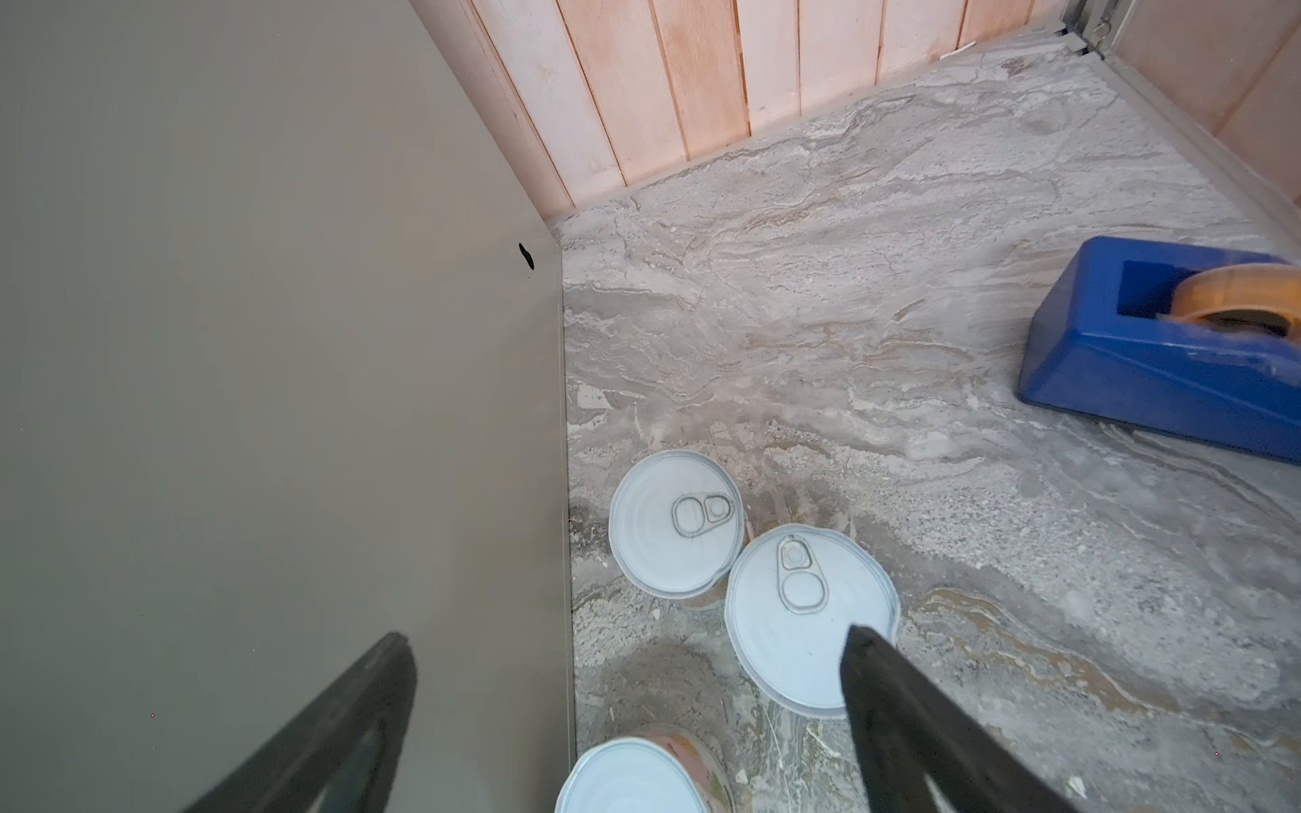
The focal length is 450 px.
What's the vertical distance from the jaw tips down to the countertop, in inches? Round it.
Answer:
Roughly 8 in.
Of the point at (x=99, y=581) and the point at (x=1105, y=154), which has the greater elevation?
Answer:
The point at (x=99, y=581).
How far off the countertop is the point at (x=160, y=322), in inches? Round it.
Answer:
Roughly 10 in.
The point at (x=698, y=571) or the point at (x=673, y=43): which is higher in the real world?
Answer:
The point at (x=673, y=43).
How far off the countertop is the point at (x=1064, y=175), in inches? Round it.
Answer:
Roughly 0 in.
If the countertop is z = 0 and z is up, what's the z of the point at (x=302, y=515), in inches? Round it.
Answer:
Roughly 8 in.
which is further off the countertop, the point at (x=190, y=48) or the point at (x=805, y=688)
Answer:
The point at (x=190, y=48).
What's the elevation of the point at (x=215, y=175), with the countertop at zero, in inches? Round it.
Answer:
Roughly 10 in.
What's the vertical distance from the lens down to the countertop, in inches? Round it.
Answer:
Roughly 12 in.
